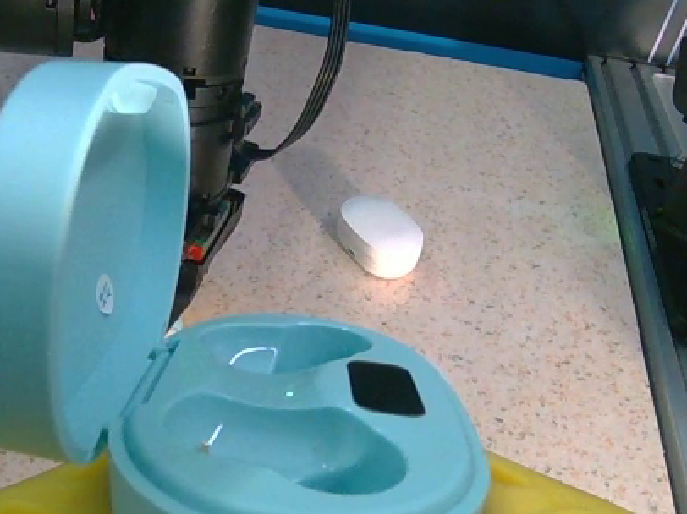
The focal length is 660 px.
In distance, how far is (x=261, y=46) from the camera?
640mm

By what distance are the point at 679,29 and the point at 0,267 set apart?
0.763 m

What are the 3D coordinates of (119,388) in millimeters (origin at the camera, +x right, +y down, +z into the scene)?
(-25, 15, 73)

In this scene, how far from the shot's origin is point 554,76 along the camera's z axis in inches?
25.83

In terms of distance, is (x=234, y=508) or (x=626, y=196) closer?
(x=234, y=508)

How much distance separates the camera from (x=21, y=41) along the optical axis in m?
0.212

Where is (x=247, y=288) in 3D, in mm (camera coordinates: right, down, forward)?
(-56, 18, 380)

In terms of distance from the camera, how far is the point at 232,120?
262 millimetres

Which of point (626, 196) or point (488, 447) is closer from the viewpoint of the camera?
point (488, 447)

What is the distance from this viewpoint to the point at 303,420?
0.070 metres

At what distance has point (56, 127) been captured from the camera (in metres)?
0.050

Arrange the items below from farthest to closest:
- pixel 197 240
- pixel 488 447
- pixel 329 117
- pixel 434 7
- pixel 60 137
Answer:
pixel 434 7 → pixel 329 117 → pixel 488 447 → pixel 197 240 → pixel 60 137

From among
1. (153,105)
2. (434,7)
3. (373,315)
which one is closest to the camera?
(153,105)

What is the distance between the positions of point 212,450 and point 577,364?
0.333 meters

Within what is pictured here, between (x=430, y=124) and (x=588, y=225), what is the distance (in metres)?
0.158

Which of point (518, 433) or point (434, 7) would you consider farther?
point (434, 7)

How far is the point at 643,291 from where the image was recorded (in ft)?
1.389

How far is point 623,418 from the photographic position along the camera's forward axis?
0.343m

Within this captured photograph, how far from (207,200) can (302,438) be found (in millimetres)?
213

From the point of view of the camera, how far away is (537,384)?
35.3cm

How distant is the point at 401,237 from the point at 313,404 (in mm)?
323

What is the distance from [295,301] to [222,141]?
13.8 centimetres

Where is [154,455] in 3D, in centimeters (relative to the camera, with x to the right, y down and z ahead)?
(-1.7, 1.8, 5.8)
